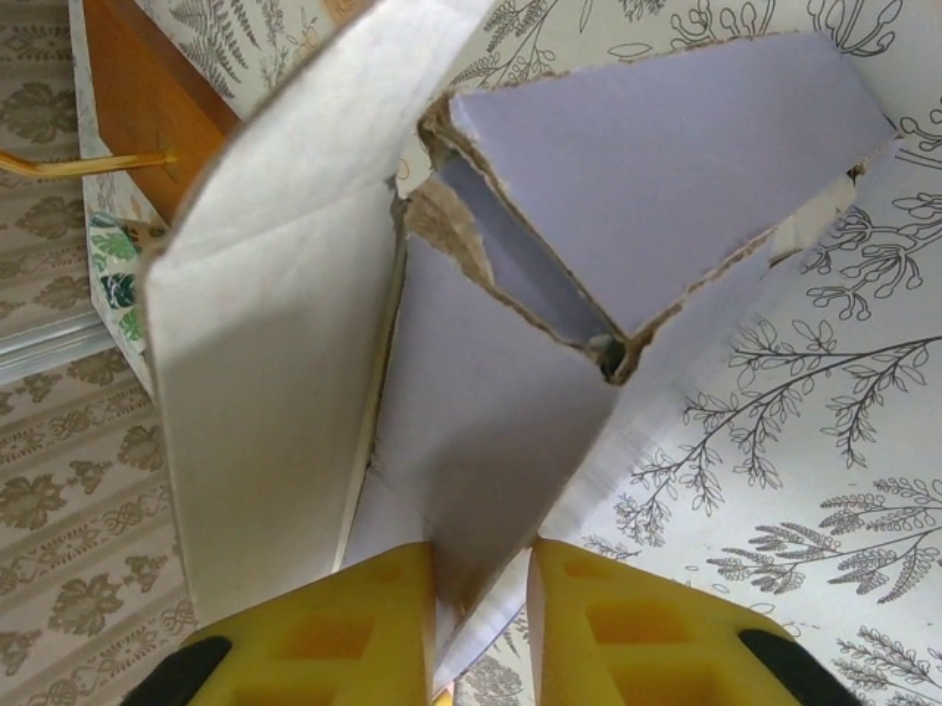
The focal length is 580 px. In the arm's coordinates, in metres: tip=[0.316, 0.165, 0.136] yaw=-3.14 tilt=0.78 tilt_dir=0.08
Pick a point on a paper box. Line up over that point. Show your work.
Paper box: pixel (452, 337)
Spot straight below the gripper: (482, 571)
Error right in the image: about -0.002 m
Error up in the image: about 0.043 m
Image right, in the arm's axes = (cos(yaw), sin(yaw)) = (cos(-3.14), sin(-3.14)) = (-1.000, -0.002)
Image up, in the arm's axes = (-sin(yaw), cos(yaw)) = (0.002, -1.000)
Move = error right * image right + error up * image up = -0.002 * (-1.000, -0.002) + 0.043 * (0.002, -1.000) = (0.002, -0.043) m
Goal = tip + move = (0.316, 0.165) + (0.002, -0.043) = (0.318, 0.122) m
Length of the move = sqrt(0.002^2 + (-0.043)^2) = 0.043 m
Already lined up (within 0.02 m)? 0.043 >= 0.02, so no
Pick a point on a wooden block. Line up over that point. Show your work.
Wooden block: pixel (155, 103)
Spot straight below the gripper: (482, 571)
Error right in the image: about -0.365 m
Error up in the image: about 0.049 m
Image right, in the arm's axes = (cos(yaw), sin(yaw)) = (cos(-3.14), sin(-3.14)) = (-1.000, -0.002)
Image up, in the arm's axes = (-sin(yaw), cos(yaw)) = (0.002, -1.000)
Move = error right * image right + error up * image up = -0.365 * (-1.000, -0.002) + 0.049 * (0.002, -1.000) = (0.365, -0.048) m
Goal = tip + move = (0.316, 0.165) + (0.365, -0.048) = (0.681, 0.117) m
Length of the move = sqrt(0.365^2 + (-0.048)^2) = 0.368 m
Already lined up (within 0.02 m)? 0.368 >= 0.02, so no
